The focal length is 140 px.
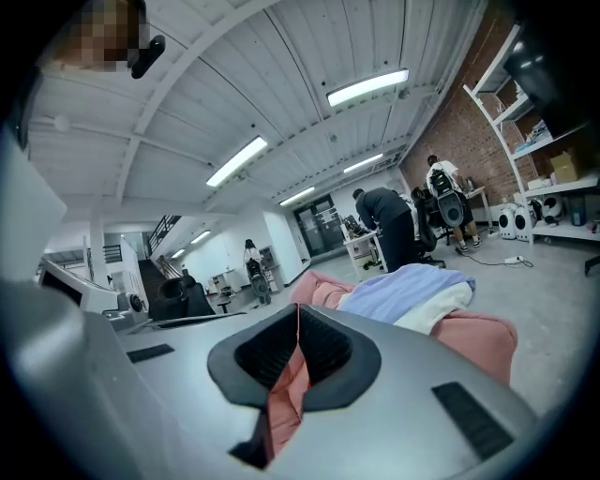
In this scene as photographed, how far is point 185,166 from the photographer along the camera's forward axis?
1881 mm

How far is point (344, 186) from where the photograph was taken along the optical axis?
4.808 metres

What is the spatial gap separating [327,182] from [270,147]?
2680 mm

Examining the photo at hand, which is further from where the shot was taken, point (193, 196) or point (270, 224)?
point (270, 224)

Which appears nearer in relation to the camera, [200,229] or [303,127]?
[303,127]

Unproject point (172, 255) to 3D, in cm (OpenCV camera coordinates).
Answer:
(-523.0, 74.5, 462.8)

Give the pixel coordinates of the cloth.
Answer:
(412, 287)

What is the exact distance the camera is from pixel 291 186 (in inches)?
176.96

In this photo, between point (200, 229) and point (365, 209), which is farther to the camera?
point (200, 229)

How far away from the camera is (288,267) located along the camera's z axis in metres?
4.199

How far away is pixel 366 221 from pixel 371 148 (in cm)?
350.0

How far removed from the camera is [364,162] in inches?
139.61

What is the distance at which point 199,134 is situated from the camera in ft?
4.798

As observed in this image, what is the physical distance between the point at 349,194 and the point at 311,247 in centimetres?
233.0

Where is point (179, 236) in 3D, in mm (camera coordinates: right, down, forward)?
(-4124, -19, 3968)

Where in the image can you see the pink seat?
(478, 333)

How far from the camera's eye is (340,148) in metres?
3.234

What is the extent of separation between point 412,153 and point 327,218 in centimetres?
358.7

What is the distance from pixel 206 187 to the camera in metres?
2.751
